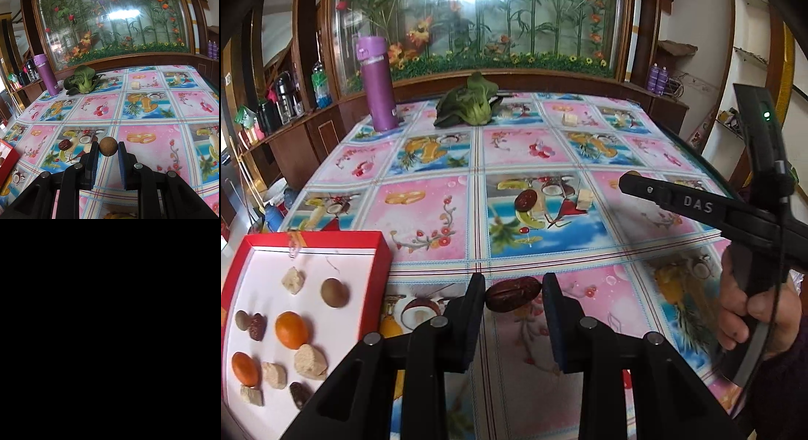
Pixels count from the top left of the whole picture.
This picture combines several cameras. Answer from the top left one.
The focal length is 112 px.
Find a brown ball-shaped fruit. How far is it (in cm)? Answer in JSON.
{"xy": [108, 148], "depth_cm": 11.7}
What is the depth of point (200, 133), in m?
0.160
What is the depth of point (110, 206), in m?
0.113
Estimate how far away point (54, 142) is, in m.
0.235
